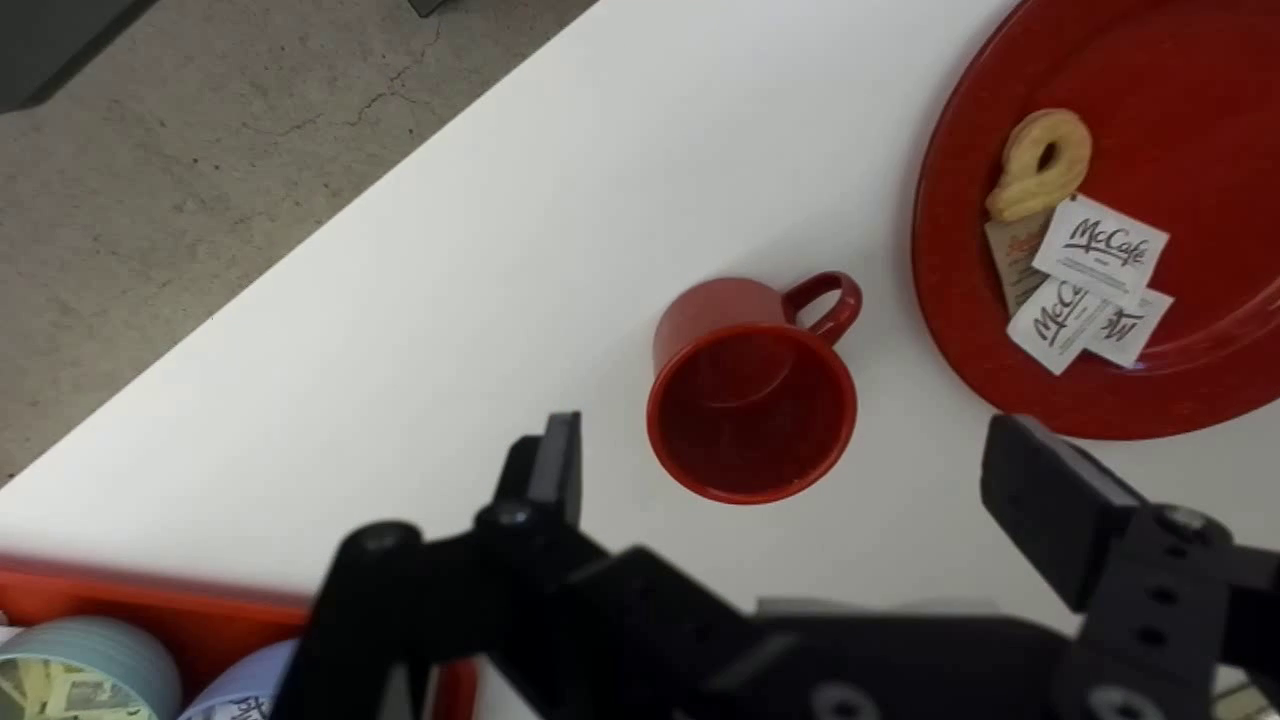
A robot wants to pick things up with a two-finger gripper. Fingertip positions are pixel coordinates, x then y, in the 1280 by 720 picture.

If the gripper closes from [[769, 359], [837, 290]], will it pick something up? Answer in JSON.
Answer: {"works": true}

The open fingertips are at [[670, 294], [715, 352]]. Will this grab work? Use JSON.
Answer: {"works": true}

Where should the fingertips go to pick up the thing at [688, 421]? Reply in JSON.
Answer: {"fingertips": [[636, 346], [715, 348]]}

